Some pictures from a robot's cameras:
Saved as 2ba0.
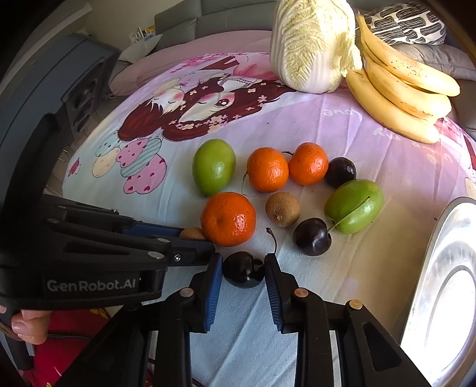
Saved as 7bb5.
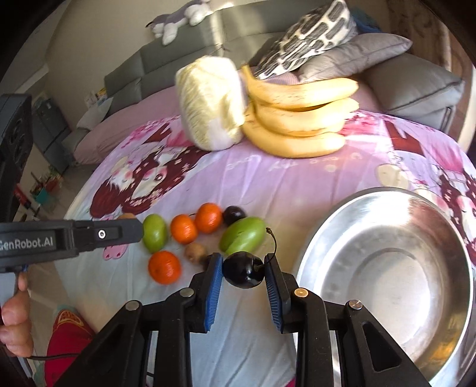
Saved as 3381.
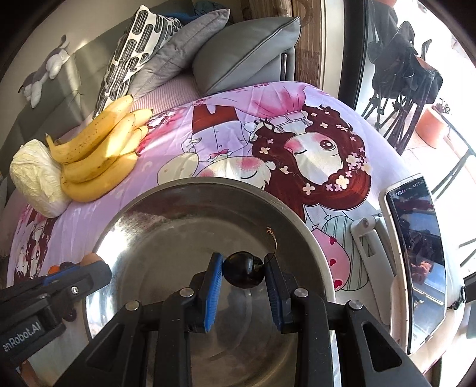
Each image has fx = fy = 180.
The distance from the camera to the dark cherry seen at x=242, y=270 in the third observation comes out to 10.8 centimeters.
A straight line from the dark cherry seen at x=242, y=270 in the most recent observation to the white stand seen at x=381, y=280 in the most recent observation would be 13.3 centimeters long.
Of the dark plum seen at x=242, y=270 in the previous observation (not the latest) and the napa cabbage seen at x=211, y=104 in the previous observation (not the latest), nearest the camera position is the dark plum.
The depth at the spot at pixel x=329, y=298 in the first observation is 10.5 centimeters.
